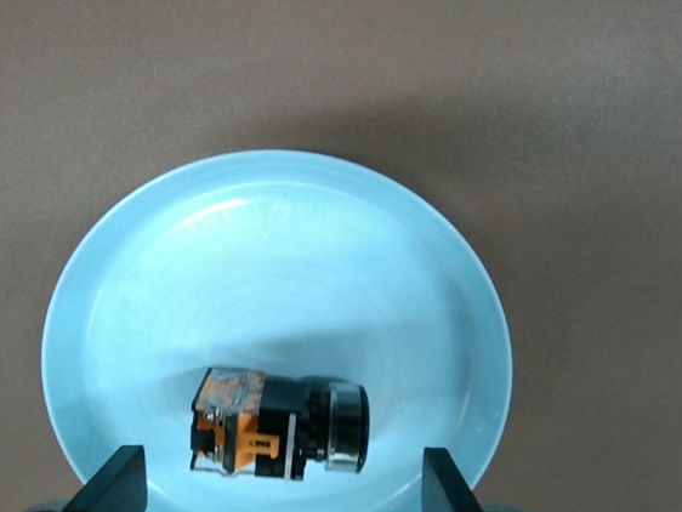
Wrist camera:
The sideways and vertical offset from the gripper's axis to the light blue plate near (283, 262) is 0.1 inches to the left and 2.9 inches up.
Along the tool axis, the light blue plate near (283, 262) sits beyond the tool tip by 1.1 inches.
